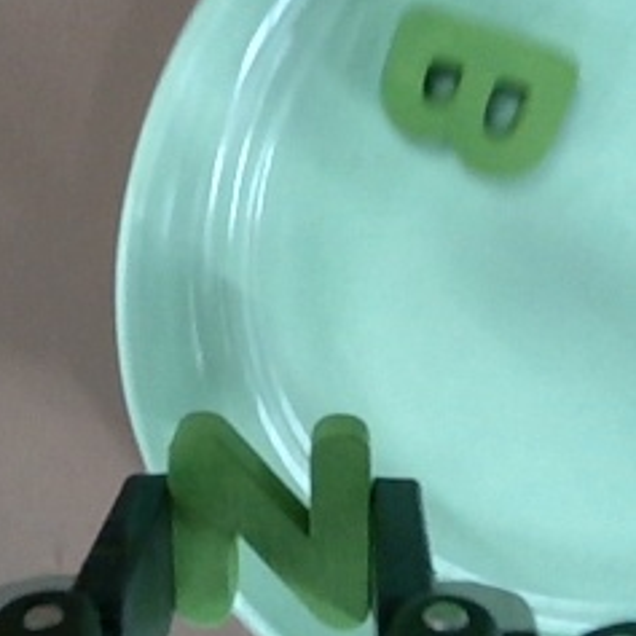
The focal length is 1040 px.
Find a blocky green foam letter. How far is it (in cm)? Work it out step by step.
Location: (226, 497)
Edges: (173, 520), (368, 520)
Apparent size = 368 - 173 = 195 px
Real size: about 2.8 cm
Distance from the camera = focal length * real size / apparent size = 1040 * 2.8 / 195 = 14.9 cm
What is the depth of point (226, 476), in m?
0.148
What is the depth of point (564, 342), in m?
0.195
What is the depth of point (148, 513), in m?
0.149
